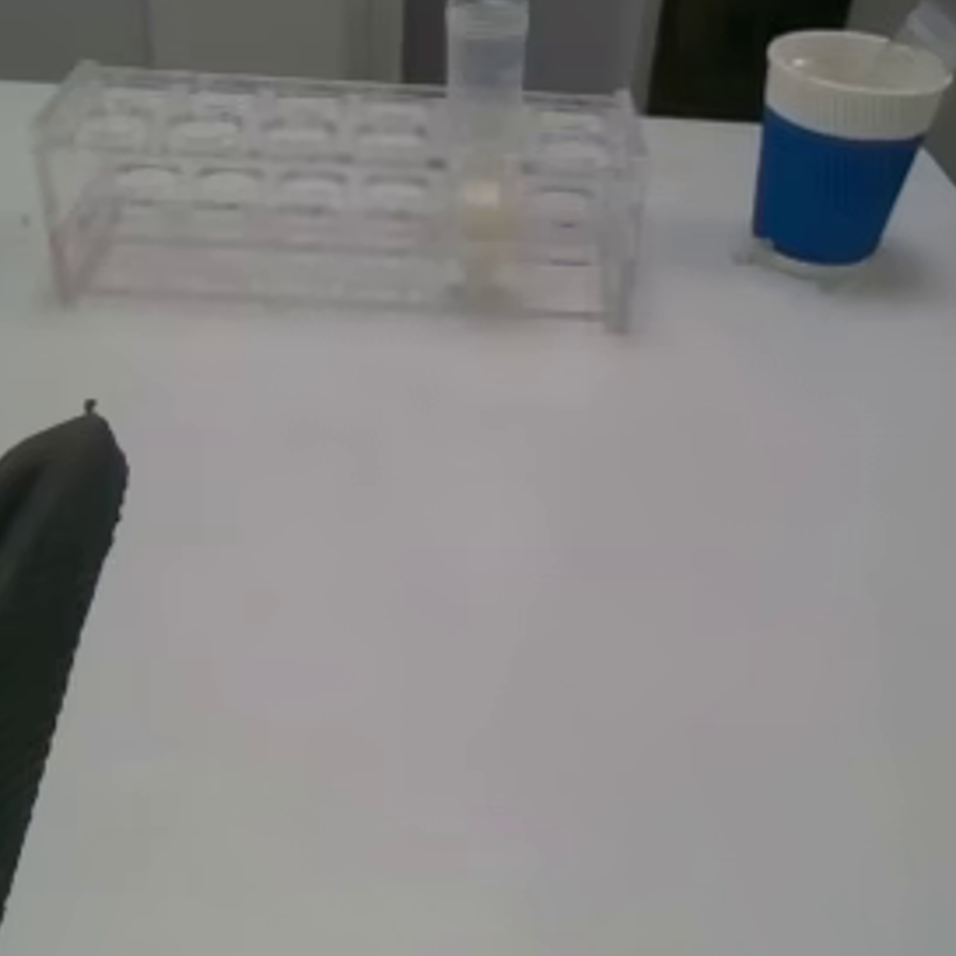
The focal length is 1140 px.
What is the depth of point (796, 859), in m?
0.288
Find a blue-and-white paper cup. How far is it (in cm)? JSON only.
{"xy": [856, 85], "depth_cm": 49.8}
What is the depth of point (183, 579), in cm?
35.2
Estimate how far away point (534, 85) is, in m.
1.259
